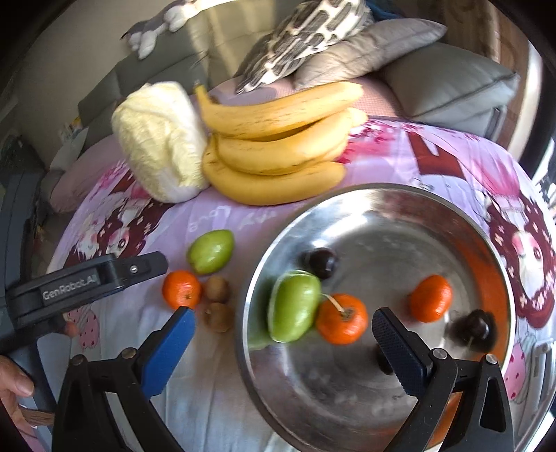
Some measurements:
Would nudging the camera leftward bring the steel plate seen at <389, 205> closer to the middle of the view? no
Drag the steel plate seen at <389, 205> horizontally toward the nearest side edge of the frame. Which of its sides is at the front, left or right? right
